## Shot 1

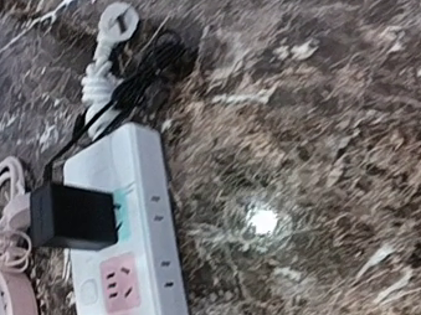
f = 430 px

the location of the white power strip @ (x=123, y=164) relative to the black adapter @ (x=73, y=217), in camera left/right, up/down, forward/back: 0.022 metres to the right, 0.033 metres up and 0.030 metres forward
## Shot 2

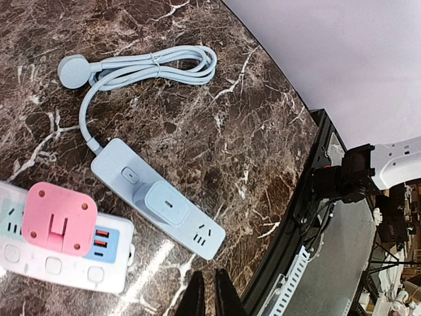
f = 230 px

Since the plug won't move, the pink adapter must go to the right in the image to meet it.
